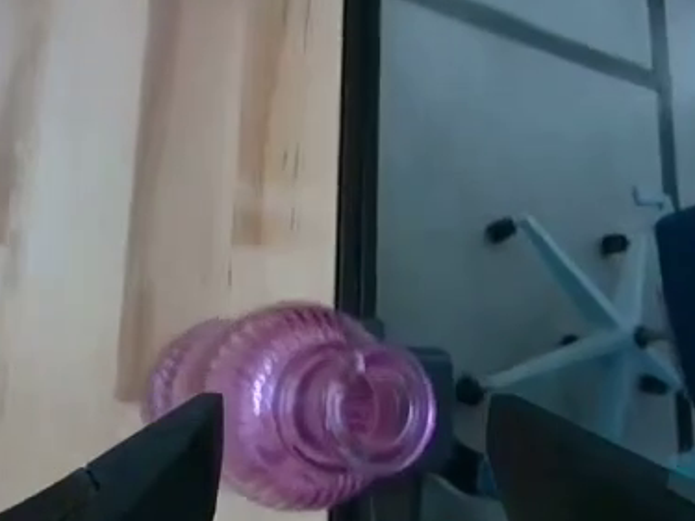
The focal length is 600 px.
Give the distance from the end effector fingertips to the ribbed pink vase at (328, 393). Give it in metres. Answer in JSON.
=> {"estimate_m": 0.048}
